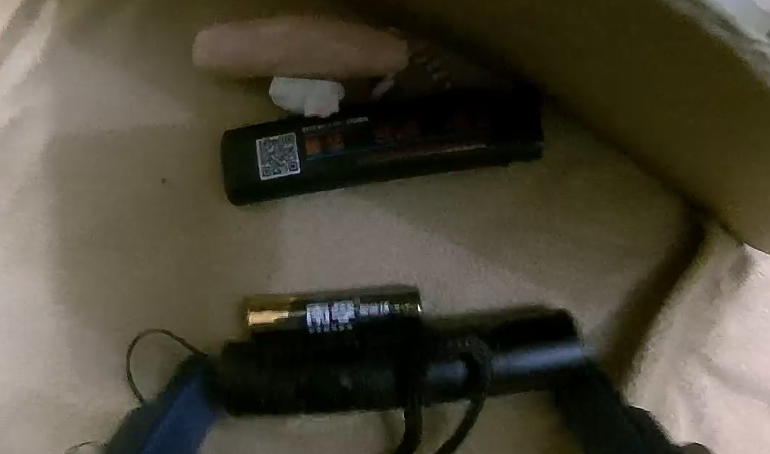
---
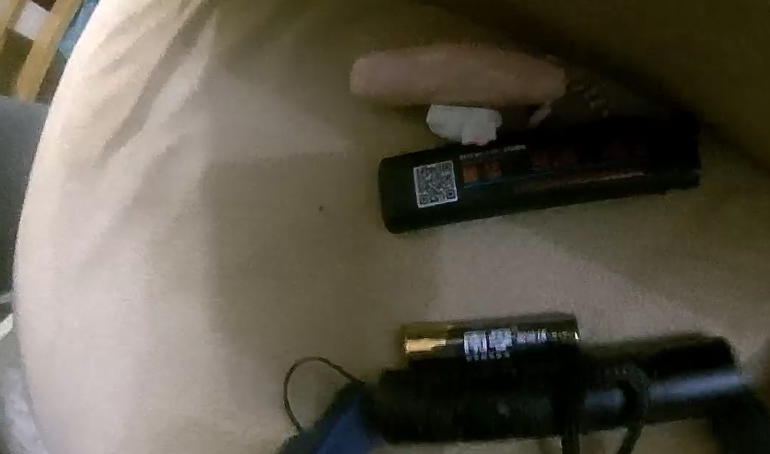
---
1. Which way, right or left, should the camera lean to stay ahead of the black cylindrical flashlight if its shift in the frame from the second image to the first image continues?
left
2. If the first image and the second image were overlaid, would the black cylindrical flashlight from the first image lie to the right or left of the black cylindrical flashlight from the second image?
left
